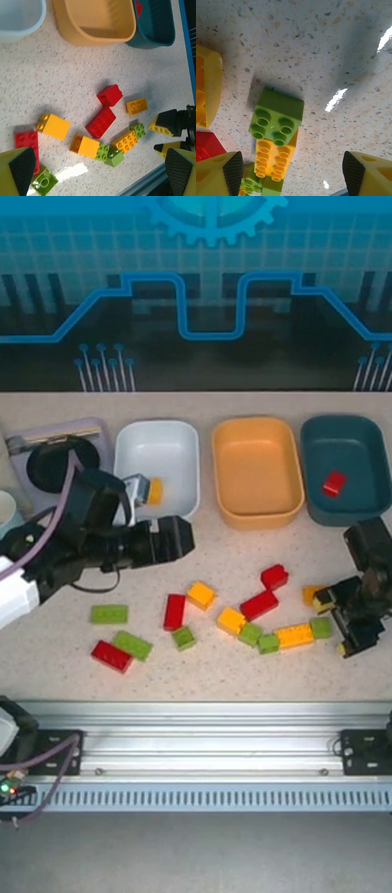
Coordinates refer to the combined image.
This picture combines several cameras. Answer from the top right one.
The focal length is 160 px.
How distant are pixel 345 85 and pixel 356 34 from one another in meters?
0.03

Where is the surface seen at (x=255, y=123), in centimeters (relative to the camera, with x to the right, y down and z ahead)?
(-2.7, 1.8, 11.1)

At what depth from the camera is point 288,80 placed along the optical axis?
0.11m

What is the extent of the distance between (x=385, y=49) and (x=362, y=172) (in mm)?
63

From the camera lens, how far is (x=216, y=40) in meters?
0.10

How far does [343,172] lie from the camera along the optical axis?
9.3 cm

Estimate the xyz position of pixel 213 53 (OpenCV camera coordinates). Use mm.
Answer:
(-43, -23, 84)

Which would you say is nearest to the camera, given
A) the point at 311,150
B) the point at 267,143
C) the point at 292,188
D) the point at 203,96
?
the point at 203,96

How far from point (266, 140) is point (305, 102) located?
4.3 centimetres

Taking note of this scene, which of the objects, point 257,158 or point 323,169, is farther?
point 323,169

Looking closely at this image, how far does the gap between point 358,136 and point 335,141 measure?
0.065ft

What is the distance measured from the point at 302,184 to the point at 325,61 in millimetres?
179

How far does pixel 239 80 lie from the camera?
0.373 ft

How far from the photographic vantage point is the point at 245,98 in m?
0.12

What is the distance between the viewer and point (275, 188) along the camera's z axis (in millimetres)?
158

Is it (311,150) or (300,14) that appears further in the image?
(311,150)

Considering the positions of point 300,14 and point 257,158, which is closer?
point 300,14

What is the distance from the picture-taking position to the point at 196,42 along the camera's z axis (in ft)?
0.33

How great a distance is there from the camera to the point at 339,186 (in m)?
0.20

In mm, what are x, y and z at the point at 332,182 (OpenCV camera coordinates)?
(46, 103, 194)

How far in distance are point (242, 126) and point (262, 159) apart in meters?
0.04

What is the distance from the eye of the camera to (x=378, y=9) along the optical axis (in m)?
0.07

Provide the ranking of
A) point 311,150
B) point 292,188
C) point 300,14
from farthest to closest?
point 292,188 → point 311,150 → point 300,14
